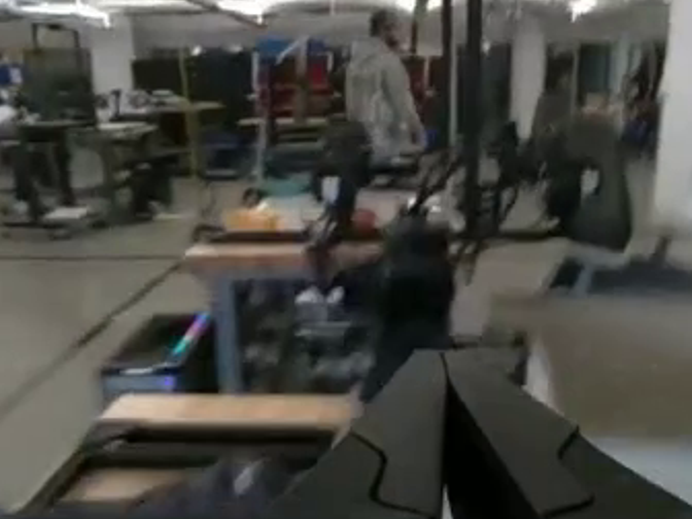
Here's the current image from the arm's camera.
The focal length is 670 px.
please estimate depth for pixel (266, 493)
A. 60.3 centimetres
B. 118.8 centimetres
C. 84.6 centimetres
A. 60.3 centimetres
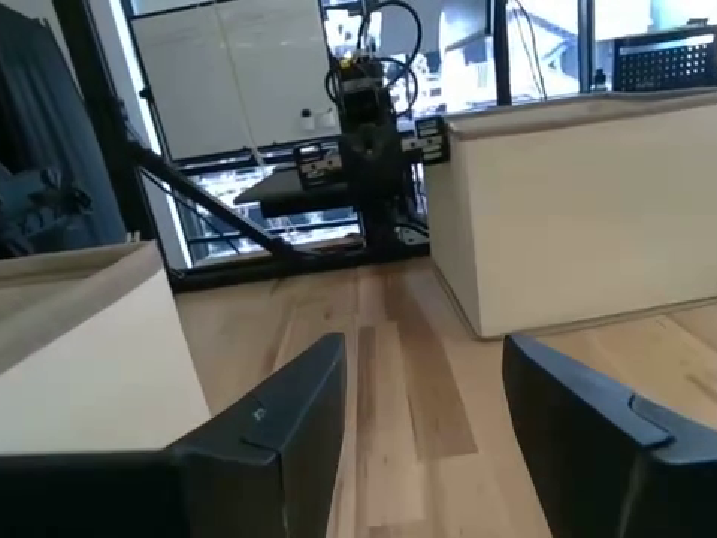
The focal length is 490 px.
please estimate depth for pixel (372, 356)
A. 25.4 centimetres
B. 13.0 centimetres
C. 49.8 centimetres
C. 49.8 centimetres
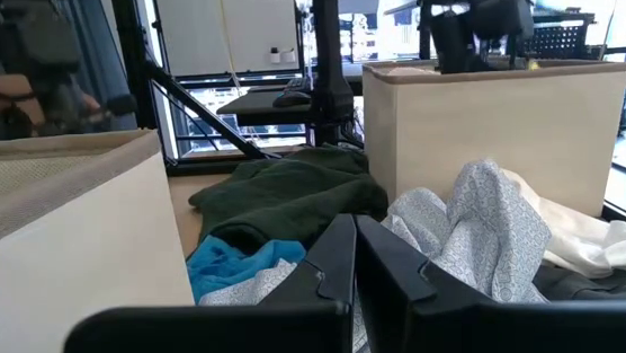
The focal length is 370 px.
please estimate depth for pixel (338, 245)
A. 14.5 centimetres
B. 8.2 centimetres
B. 8.2 centimetres
